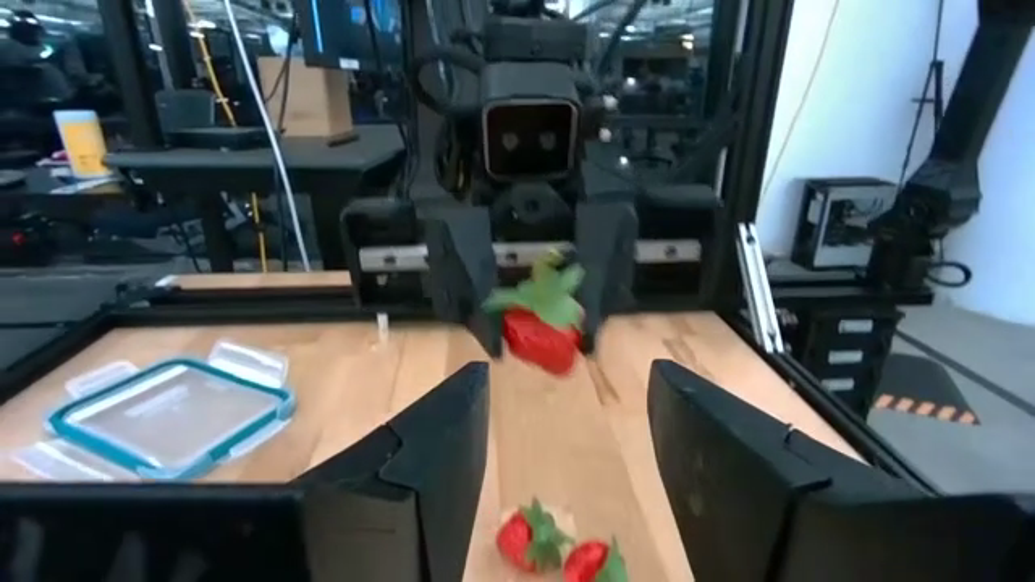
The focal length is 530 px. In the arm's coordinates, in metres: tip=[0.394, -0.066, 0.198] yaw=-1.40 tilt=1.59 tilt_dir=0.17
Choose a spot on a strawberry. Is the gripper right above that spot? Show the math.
Strawberry: at (529, 539)
Going straight down, the gripper lands: below the image
Gap right in the image: about -0.003 m
Gap up in the image: about 0.138 m
Image right, in the arm's axes = (cos(yaw), sin(yaw)) = (cos(-1.40), sin(-1.40)) = (0.170, -0.985)
Image up, in the arm's axes = (-sin(yaw), cos(yaw)) = (0.985, 0.170)
Move = gap right * image right + gap up * image up = -0.003 * (0.170, -0.985) + 0.138 * (0.985, 0.170) = (0.135, 0.026) m
Target = tip + move = (0.394, -0.066) + (0.135, 0.026) = (0.529, -0.040) m
Length of the move = sqrt(0.135^2 + 0.026^2) = 0.137 m
Lined up (within 0.02 m)? 0.137 >= 0.02, so no
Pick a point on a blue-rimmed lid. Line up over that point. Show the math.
Blue-rimmed lid: at (178, 417)
Going straight down, the gripper lands: below the image
Gap right in the image: about -0.291 m
Gap up in the image: about 0.273 m
Image right, in the arm's axes = (cos(yaw), sin(yaw)) = (cos(-1.40), sin(-1.40)) = (0.170, -0.985)
Image up, in the arm's axes = (-sin(yaw), cos(yaw)) = (0.985, 0.170)
Move = gap right * image right + gap up * image up = -0.291 * (0.170, -0.985) + 0.273 * (0.985, 0.170) = (0.219, 0.333) m
Target = tip + move = (0.394, -0.066) + (0.219, 0.333) = (0.613, 0.267) m
Length of the move = sqrt(0.219^2 + 0.333^2) = 0.399 m
Lined up already (within 0.02 m)? 0.399 >= 0.02, so no
